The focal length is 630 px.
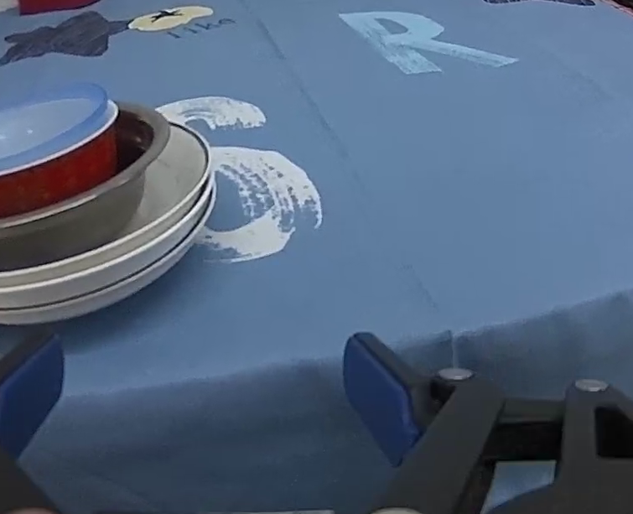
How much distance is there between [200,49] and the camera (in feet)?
1.988

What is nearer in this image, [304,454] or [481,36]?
[304,454]

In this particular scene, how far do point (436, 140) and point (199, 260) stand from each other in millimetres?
193

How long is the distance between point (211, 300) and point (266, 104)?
229 mm

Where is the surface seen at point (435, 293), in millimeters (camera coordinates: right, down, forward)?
(58, 18, 299)

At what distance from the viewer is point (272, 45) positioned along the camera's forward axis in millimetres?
596

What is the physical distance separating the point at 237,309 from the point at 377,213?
0.347 feet

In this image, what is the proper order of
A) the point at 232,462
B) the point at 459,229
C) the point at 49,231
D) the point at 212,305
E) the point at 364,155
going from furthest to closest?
1. the point at 364,155
2. the point at 459,229
3. the point at 212,305
4. the point at 232,462
5. the point at 49,231

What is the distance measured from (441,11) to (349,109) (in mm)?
293

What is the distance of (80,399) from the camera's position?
24.9 cm

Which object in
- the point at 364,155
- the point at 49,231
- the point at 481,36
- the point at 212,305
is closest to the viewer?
the point at 49,231

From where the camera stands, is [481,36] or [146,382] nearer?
[146,382]

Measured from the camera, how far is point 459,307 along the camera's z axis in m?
0.289

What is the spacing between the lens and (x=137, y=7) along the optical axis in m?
0.784

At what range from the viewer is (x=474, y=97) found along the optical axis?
1.560 ft

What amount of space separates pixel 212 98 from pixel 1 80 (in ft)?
0.877

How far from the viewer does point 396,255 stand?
0.324m

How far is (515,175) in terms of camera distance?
380 mm

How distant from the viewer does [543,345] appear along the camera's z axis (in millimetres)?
287

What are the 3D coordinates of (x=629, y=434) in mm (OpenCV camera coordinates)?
(49, 28, 86)

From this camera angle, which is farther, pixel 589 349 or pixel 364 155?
pixel 364 155

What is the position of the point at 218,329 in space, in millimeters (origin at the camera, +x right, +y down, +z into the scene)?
(-44, 34, 284)

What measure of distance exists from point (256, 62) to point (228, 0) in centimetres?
26.8
